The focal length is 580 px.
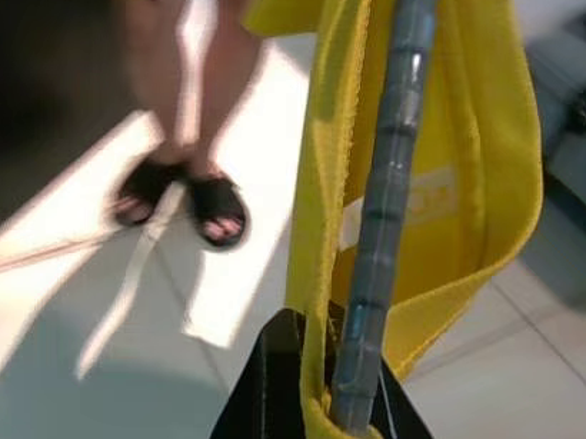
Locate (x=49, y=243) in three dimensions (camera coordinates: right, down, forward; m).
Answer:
(-0.485, 0.048, 1.131)

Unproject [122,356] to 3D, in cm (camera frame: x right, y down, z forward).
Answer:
(-29.3, 23.4, 97.2)

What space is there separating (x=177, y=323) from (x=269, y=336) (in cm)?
98.6

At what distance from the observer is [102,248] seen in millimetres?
1144

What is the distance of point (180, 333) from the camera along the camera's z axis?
102.3 cm

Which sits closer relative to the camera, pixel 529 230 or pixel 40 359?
pixel 529 230

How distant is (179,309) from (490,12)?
0.983 metres

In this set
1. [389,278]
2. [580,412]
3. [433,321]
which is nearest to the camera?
[389,278]

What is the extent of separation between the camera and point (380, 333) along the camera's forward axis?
2.62 inches

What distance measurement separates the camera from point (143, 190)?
1201 mm

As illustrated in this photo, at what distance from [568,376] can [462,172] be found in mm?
989

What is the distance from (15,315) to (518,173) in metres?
1.055

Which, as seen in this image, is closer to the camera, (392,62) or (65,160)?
(392,62)

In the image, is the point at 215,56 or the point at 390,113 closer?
the point at 390,113

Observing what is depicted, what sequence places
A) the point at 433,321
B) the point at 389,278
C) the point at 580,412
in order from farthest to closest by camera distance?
the point at 580,412 > the point at 433,321 > the point at 389,278

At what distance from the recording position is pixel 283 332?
88 millimetres

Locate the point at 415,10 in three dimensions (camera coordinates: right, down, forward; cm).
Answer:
(1.4, -2.4, 7.0)

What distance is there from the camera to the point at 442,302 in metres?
0.119

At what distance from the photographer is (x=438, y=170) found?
0.462 feet

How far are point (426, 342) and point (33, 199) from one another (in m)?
1.114

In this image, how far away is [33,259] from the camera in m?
1.108

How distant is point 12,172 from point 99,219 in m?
0.214

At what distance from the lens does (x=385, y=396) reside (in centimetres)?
7.8
